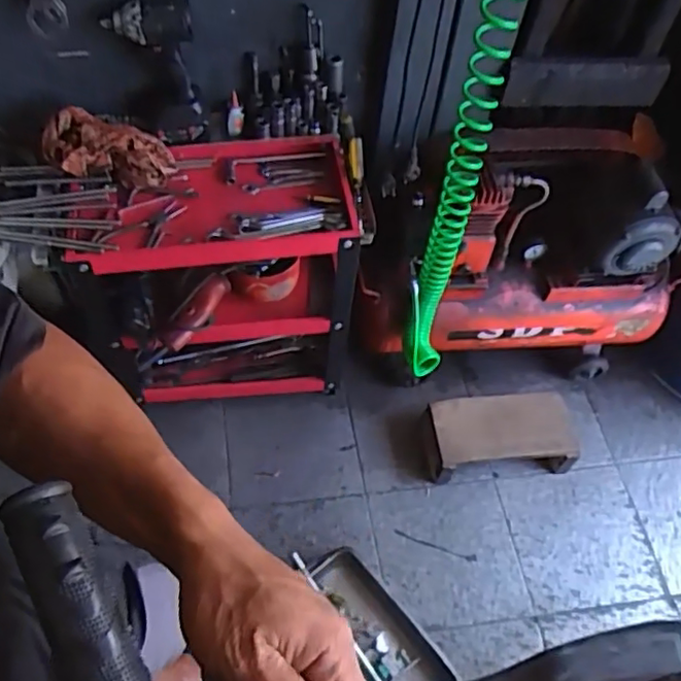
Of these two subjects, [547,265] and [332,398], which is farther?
[332,398]

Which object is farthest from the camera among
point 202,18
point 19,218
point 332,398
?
point 332,398

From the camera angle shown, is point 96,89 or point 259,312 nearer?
point 96,89

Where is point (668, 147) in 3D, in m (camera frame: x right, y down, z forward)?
(0.713, -0.419, 1.442)

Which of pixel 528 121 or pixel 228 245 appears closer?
pixel 228 245

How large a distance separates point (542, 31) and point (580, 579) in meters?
1.065

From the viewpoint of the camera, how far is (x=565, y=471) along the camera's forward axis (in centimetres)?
145.7

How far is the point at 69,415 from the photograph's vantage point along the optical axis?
367 mm

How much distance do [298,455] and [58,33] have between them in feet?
3.056

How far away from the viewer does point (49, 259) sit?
3.340ft

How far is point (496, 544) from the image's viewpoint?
1.353 m

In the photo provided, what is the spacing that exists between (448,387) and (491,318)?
0.211 m

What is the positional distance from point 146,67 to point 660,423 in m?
1.363

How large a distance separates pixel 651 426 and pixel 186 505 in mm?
1468

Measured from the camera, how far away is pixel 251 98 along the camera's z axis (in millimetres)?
1174

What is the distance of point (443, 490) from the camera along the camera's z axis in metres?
1.411

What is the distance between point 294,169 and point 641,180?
0.656 meters

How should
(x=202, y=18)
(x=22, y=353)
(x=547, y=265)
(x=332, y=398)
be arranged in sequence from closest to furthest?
(x=22, y=353), (x=202, y=18), (x=547, y=265), (x=332, y=398)

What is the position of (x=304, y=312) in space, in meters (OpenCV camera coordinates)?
(-0.074, -0.055, 1.277)

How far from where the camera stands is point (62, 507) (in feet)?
0.915

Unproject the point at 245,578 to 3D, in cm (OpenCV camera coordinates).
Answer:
(-4.7, 11.8, 30.7)

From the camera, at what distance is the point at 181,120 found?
1131 millimetres

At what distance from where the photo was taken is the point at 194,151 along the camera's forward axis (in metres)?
1.162
